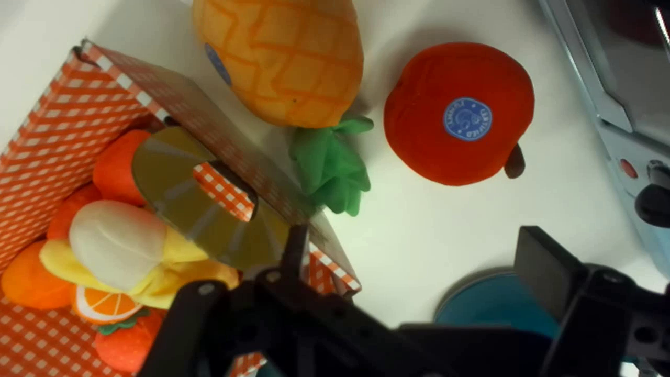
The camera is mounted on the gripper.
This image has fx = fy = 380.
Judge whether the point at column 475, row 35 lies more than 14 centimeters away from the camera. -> yes
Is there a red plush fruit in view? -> yes
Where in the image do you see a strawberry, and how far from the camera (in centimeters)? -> column 128, row 340, 30.5 centimeters
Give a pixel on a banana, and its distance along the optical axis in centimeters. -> column 118, row 245, 23.3 centimeters
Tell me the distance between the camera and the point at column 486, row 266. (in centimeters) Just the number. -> 31.0
